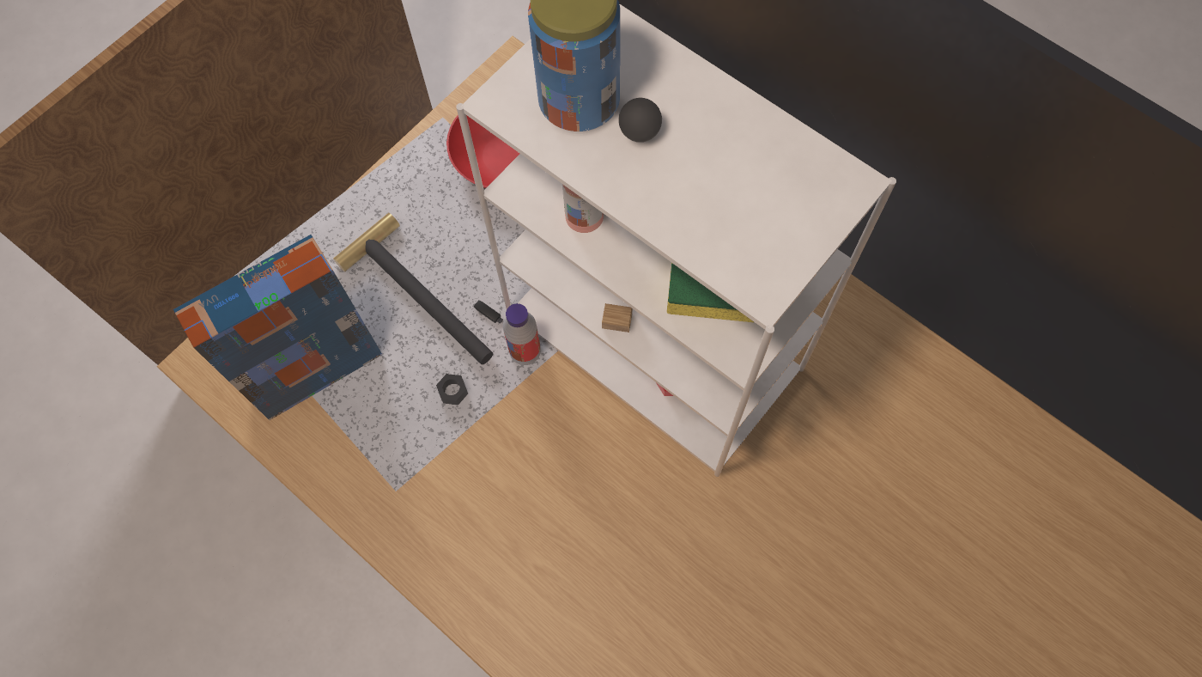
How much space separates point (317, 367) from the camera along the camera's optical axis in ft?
4.613

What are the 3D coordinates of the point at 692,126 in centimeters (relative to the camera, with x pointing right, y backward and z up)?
(9.2, -101.5, 21.2)

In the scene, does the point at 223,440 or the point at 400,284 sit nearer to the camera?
the point at 400,284

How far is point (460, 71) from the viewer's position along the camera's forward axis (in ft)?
8.215

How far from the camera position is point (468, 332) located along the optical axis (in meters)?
1.477

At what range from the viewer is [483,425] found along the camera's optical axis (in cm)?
144.8

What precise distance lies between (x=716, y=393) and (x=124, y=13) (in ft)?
6.888

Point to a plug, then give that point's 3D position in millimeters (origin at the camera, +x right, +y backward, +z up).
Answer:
(488, 312), at (-168, -1506, 39)

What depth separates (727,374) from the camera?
3.600ft

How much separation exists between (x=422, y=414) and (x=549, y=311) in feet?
0.783

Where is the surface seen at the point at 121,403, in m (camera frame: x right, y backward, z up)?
(-1.037, -2.187, -0.140)

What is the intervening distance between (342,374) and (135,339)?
702 mm

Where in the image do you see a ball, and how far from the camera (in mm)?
(640, 119), 972 mm

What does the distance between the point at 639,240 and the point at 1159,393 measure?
2.706 ft

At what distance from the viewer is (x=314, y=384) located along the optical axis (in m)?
1.443

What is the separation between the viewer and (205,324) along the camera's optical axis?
1203 mm

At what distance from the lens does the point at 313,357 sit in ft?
4.522

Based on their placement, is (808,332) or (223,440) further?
(223,440)

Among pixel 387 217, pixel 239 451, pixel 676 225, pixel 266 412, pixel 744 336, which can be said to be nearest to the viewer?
pixel 676 225
